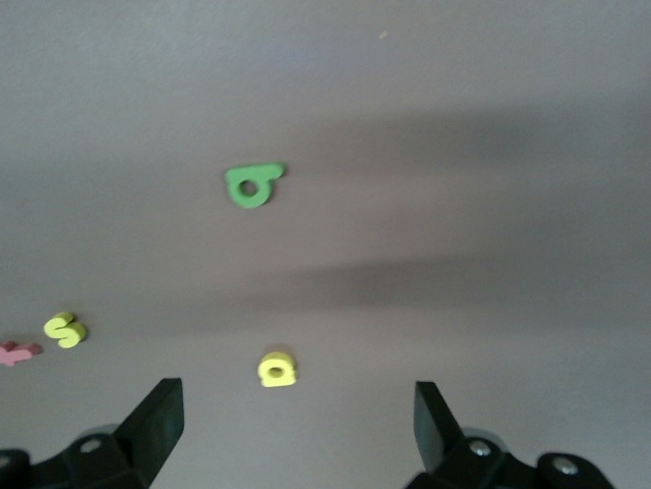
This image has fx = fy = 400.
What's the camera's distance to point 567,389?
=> 11.6 inches from the camera.
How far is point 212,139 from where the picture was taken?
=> 8.9 inches.
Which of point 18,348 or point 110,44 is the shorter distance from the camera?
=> It looks like point 110,44 is nearer.
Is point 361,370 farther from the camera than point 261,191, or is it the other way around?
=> Farther: point 361,370
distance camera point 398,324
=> Close to 10.8 inches.
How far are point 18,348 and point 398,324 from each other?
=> Roughly 10.8 inches.
